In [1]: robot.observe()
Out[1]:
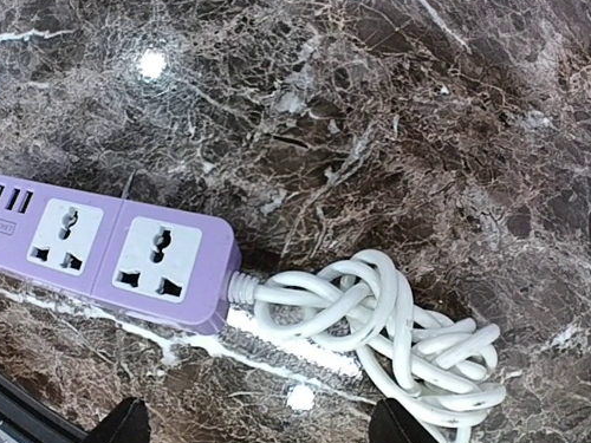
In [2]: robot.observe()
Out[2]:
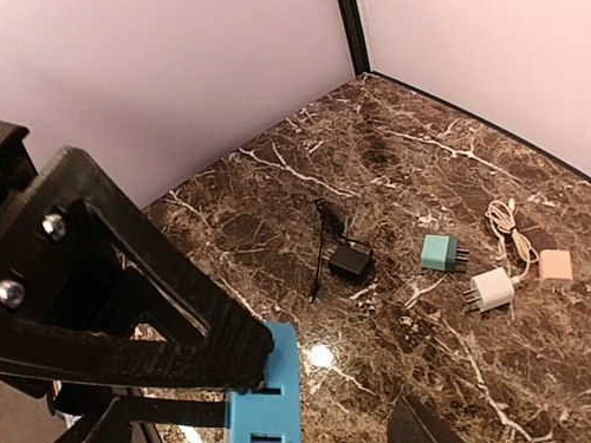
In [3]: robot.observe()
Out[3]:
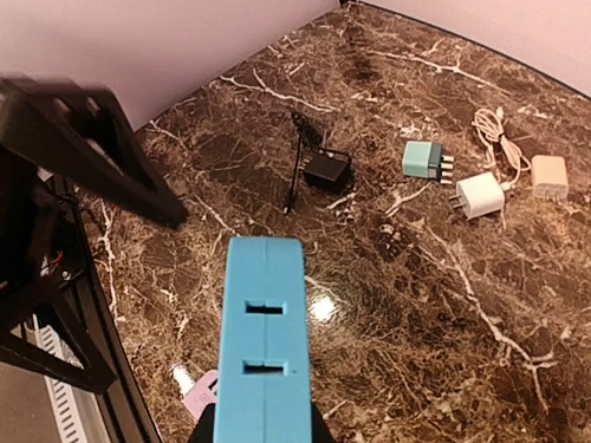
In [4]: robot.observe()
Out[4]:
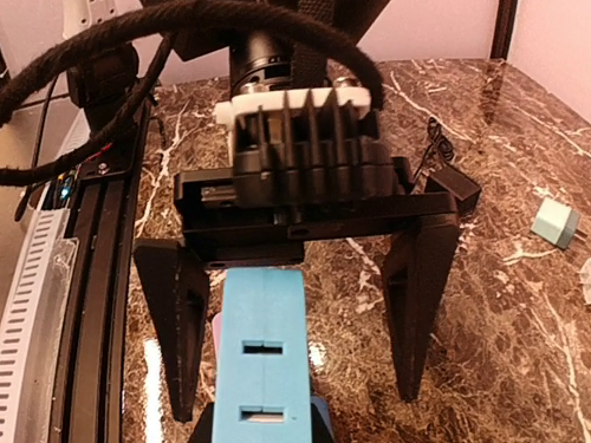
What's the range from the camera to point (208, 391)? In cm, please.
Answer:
about 26.6 centimetres
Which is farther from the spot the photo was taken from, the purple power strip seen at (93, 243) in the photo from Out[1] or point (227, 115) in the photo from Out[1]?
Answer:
point (227, 115) in the photo from Out[1]
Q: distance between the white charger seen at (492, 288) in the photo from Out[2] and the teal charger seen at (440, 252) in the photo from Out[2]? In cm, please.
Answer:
about 8.3 centimetres
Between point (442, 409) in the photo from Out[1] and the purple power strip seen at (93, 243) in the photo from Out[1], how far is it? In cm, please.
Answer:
about 17.5 centimetres
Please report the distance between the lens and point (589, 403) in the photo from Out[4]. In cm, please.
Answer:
about 24.1 centimetres
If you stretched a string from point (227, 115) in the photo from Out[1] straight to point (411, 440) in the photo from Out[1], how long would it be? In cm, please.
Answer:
about 16.7 centimetres
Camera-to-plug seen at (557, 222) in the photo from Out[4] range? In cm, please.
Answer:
about 35.0 centimetres
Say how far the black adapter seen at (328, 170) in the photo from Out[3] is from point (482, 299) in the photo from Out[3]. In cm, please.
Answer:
about 23.4 centimetres
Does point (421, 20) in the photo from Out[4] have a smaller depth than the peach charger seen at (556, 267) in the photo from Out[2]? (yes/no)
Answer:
no
